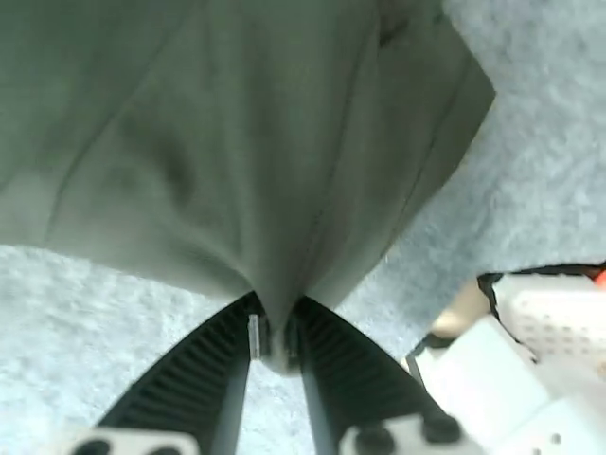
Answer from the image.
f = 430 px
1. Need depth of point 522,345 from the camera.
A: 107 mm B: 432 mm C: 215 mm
C
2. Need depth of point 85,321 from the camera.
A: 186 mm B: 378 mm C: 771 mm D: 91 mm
A
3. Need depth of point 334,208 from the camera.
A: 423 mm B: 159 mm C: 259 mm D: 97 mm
B
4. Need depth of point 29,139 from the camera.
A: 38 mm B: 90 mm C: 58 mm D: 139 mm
D
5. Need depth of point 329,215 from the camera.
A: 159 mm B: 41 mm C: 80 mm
A
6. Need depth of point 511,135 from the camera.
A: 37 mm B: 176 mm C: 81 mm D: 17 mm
B
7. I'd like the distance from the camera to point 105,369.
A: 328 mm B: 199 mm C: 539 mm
B
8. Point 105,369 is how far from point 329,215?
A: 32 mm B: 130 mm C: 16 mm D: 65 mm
B
